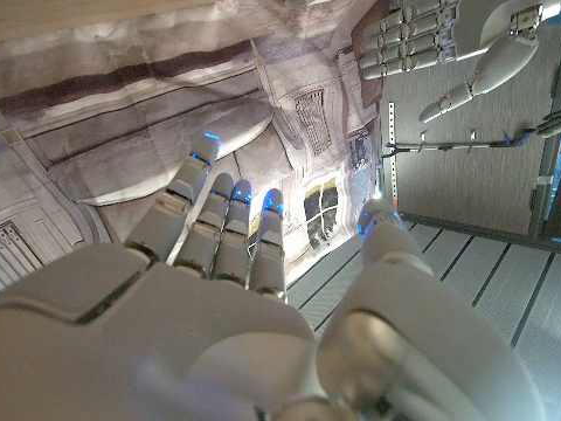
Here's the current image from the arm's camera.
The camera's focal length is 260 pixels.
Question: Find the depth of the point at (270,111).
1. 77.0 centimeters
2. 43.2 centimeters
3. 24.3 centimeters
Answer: 1

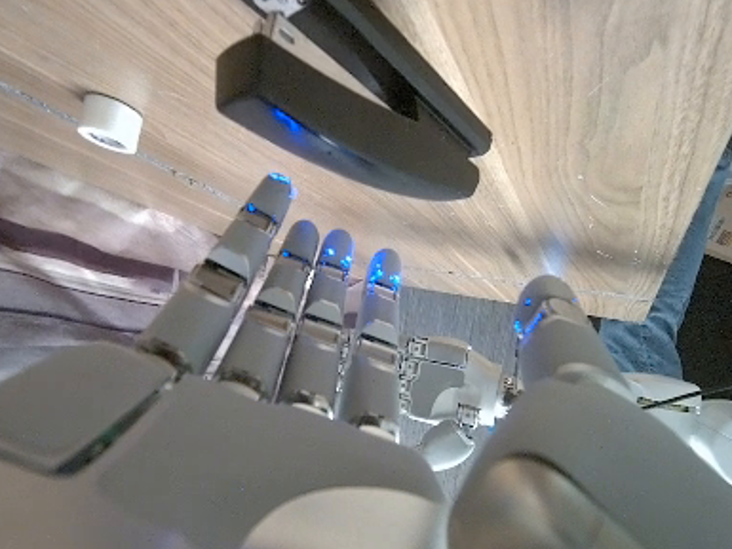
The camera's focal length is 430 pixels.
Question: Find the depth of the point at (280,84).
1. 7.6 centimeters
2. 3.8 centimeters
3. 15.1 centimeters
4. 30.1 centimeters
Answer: 3

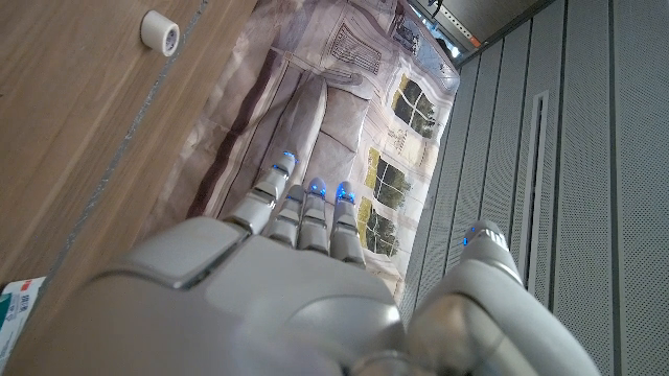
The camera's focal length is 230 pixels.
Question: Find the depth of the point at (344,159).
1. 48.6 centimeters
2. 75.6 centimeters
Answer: 2

